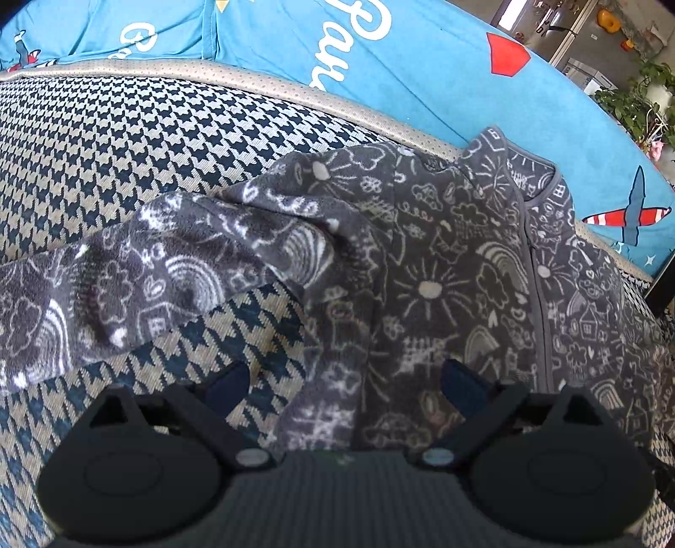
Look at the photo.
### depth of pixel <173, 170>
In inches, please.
8.0 inches.

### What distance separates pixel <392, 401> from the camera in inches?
6.0 inches.

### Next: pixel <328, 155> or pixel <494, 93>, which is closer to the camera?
Pixel <328, 155>.

